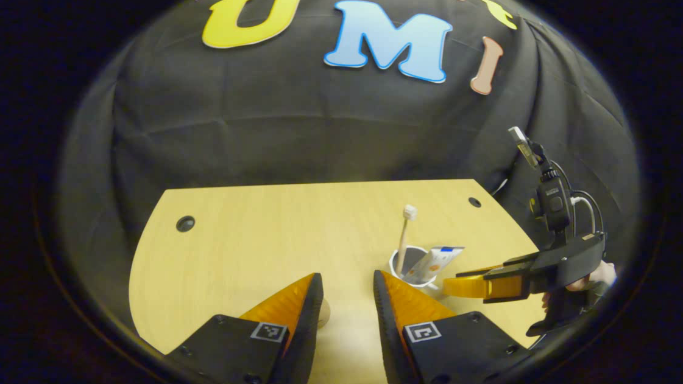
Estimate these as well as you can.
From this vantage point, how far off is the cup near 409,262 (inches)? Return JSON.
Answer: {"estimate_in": 11.3}
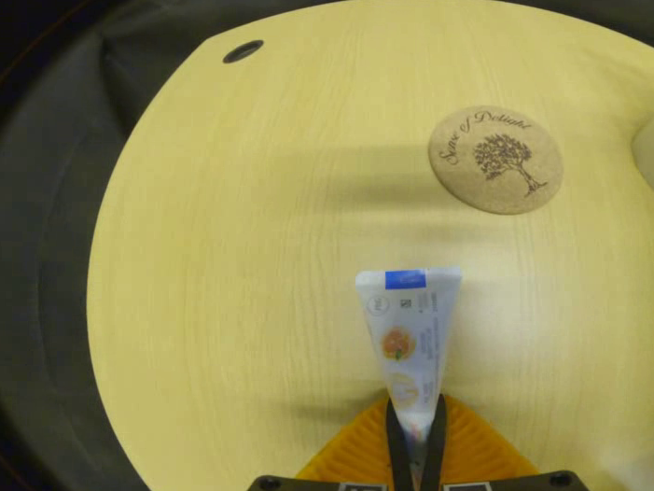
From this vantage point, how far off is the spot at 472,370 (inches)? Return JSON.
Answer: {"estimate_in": 5.1}
